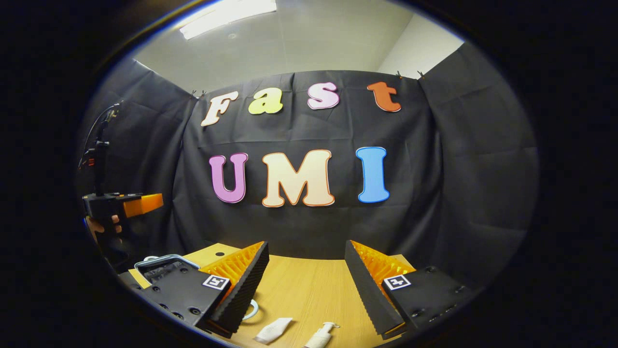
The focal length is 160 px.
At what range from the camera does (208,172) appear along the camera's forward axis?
0.89m

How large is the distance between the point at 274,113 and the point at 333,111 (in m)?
0.38

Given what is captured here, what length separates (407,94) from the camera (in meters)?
0.78

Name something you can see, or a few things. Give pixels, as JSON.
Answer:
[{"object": "tube", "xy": [273, 330]}]

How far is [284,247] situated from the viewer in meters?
0.80

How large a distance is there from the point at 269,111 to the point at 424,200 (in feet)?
3.77

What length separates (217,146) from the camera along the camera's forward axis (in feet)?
2.97

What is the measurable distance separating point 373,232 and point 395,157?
47.6 centimetres

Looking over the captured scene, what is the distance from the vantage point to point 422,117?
2.389 feet

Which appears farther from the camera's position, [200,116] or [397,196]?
[200,116]

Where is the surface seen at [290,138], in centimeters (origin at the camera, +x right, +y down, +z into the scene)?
(-10.3, -25.7, 86.7)

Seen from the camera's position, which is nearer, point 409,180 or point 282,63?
point 409,180

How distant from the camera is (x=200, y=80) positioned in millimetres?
1720

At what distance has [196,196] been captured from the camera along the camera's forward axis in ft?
2.91

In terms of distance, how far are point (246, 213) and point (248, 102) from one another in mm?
879

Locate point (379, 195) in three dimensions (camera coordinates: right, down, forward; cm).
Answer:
(37.1, 10.0, 75.4)

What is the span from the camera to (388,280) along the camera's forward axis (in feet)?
0.21

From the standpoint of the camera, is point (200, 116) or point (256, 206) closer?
point (256, 206)
